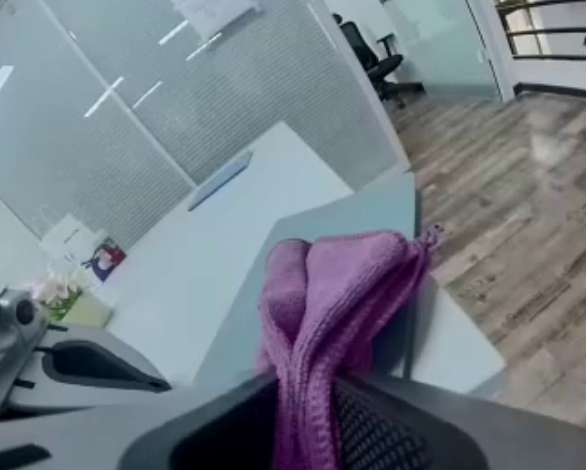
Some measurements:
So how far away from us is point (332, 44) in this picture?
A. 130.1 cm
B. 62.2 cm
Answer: A.
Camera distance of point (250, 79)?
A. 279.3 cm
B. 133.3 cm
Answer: B.
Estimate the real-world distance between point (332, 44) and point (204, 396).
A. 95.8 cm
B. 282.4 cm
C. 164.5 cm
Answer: C.
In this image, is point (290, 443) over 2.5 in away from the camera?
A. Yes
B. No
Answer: A.
